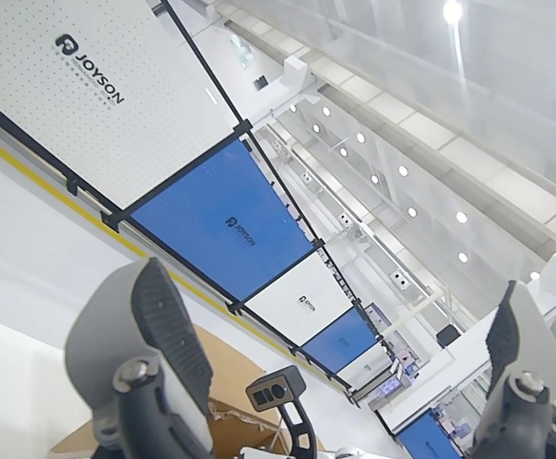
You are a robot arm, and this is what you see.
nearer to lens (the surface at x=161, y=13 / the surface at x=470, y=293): the surface at x=161, y=13
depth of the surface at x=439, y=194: 10.19 m
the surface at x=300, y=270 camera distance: 3.76 m
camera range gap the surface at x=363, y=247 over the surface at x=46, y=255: 8.86 m
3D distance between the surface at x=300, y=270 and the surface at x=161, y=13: 2.44 m
